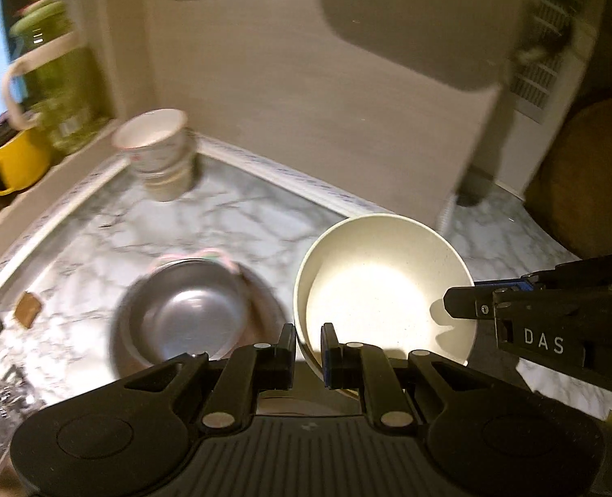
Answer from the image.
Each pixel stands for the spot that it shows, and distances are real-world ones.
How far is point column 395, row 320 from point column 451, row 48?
~23.7 cm
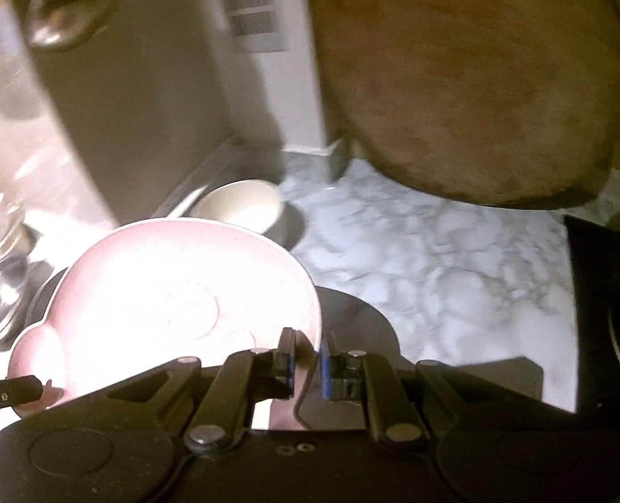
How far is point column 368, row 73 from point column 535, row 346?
~35.3 cm
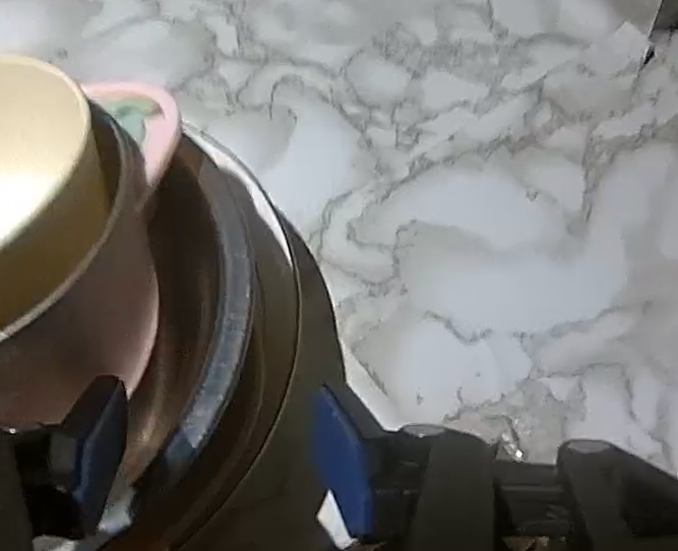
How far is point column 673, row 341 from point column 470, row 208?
~10.1 cm
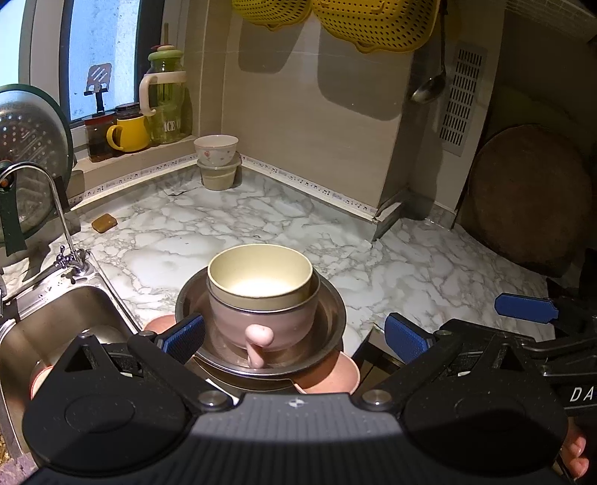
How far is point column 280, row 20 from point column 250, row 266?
~52.1 cm
